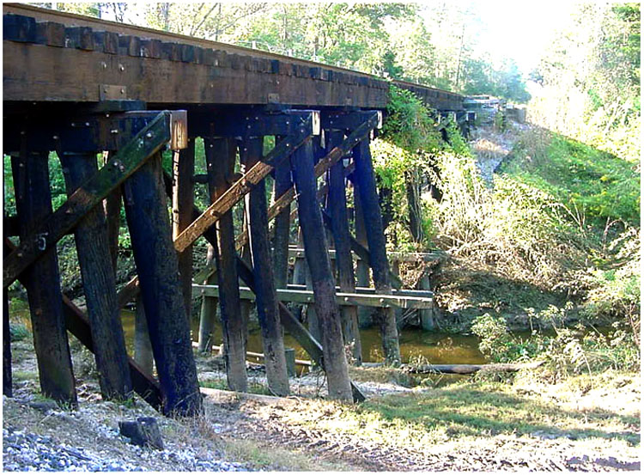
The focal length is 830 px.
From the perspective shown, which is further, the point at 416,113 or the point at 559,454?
the point at 416,113

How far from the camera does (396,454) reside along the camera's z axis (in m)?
5.34

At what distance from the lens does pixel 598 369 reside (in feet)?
27.9

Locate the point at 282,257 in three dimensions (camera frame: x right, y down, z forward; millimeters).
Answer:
(-438, 217, 9336)

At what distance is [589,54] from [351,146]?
64.6 ft

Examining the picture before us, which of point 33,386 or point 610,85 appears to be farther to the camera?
point 610,85

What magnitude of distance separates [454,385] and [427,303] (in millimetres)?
897

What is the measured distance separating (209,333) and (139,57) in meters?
5.67

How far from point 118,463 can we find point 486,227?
10.5 metres

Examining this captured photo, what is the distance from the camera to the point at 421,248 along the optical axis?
1311 cm

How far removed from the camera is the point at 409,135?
1226 cm

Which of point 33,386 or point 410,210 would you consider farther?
point 410,210

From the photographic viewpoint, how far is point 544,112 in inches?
868

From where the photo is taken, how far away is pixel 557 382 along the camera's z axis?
830 centimetres

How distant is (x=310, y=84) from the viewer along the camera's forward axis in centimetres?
754

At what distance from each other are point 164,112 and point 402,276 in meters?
8.74

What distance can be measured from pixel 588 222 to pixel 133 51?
11.5 meters

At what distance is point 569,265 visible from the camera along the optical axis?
13281mm

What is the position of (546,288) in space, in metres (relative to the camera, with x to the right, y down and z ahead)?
(3.57, 0.80, 13.26)

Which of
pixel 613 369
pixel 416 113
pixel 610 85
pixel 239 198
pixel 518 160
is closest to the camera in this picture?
pixel 239 198

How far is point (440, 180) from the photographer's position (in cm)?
1380

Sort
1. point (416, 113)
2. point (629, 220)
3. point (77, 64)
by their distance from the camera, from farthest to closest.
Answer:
point (629, 220) → point (416, 113) → point (77, 64)

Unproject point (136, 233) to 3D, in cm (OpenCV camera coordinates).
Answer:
(-100, -3, 450)
